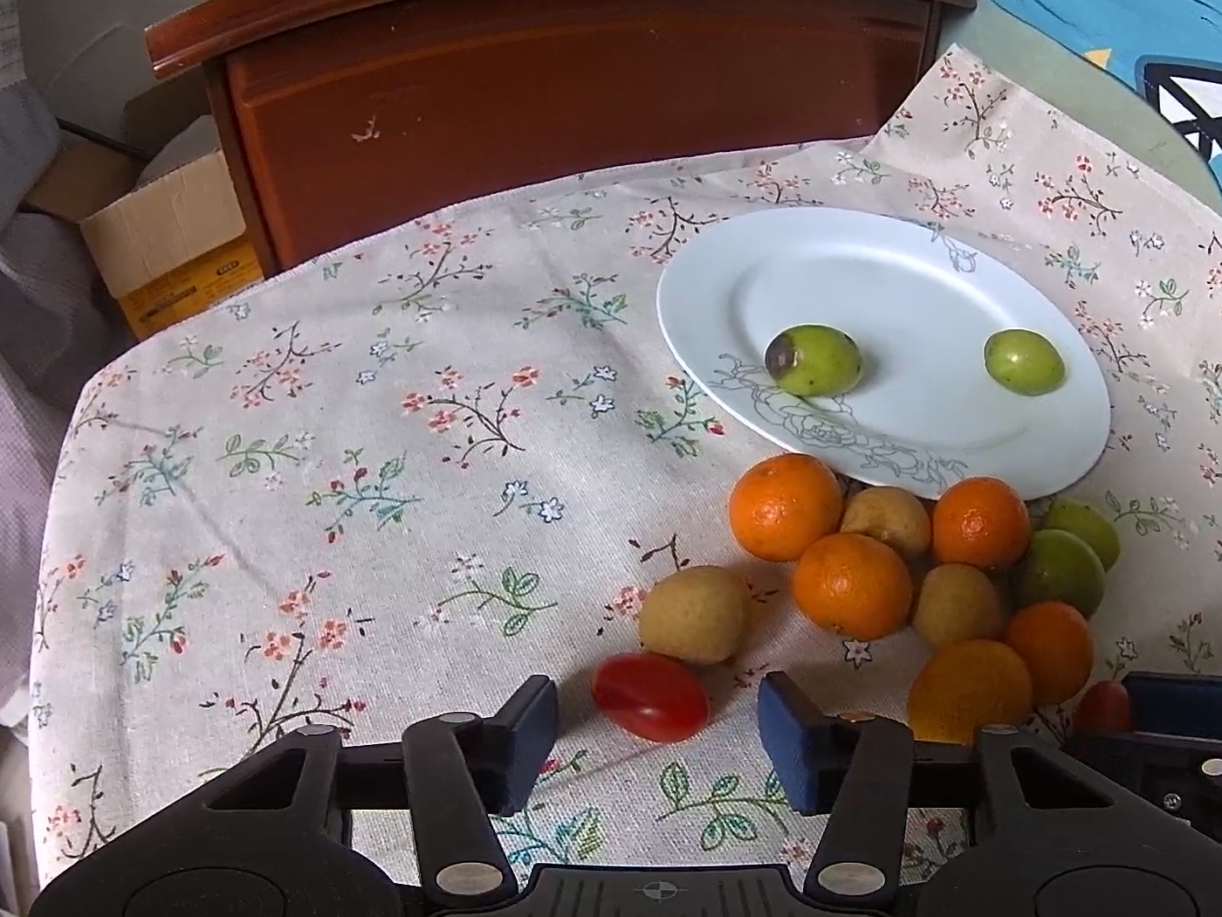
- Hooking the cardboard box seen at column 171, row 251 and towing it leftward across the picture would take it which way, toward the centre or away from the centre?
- Away from the centre
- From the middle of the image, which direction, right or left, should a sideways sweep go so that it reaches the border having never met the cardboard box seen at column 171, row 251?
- Right
